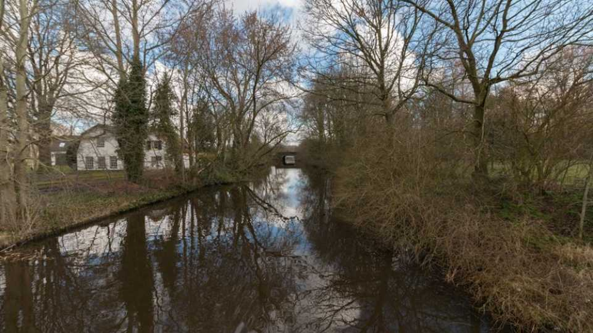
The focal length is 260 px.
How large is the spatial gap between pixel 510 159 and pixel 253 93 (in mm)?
18088

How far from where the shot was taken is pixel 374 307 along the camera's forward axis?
15.3 ft

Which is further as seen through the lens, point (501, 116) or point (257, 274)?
point (501, 116)

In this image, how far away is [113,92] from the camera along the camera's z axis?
15469 millimetres

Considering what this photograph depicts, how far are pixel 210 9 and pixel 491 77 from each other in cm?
1576

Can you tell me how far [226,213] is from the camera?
1212 cm

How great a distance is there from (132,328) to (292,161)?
1977 inches

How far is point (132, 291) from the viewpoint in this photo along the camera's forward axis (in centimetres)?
506

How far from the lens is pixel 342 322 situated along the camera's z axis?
421 centimetres

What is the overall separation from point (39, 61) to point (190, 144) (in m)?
8.61

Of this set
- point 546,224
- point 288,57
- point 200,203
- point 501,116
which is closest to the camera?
point 546,224

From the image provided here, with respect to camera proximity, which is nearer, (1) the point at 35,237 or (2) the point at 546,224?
(2) the point at 546,224

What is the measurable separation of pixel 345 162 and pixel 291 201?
12.7ft

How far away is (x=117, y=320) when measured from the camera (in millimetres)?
4180

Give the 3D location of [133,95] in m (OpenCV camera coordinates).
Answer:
(-9.46, -4.11, 15.30)

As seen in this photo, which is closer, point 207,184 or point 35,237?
point 35,237

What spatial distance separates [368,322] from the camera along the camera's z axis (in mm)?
4234

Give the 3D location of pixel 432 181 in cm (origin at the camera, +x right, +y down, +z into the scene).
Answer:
(375, 41, 729)

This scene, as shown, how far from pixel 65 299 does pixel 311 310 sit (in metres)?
4.51

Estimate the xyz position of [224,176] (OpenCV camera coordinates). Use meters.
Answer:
(-6.15, 0.86, 22.53)

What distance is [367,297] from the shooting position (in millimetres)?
4996

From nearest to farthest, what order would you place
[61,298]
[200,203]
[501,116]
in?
[61,298], [501,116], [200,203]

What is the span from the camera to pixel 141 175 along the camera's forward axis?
51.7 ft
